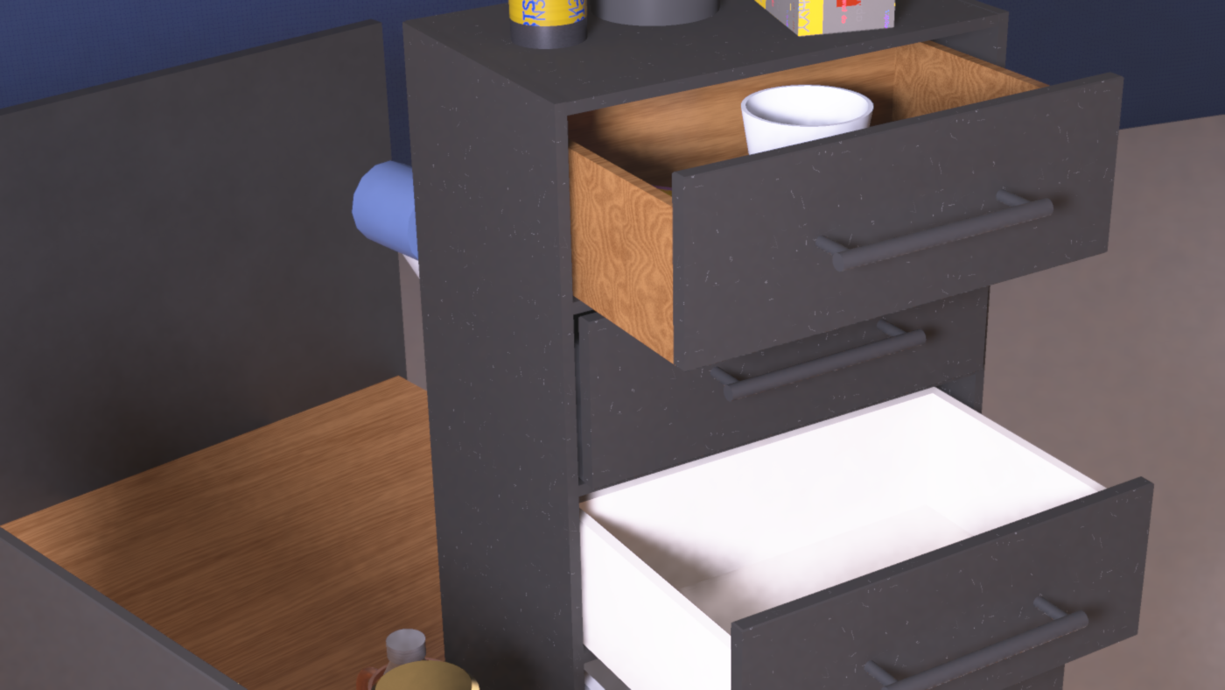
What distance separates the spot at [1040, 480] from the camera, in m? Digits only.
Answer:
1.37
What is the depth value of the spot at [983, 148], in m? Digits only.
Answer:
1.18
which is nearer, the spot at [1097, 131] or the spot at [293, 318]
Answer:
spot at [1097, 131]
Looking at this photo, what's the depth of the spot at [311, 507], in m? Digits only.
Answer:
2.05
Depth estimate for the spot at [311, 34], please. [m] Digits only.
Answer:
2.11
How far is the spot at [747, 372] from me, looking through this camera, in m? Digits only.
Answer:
1.30
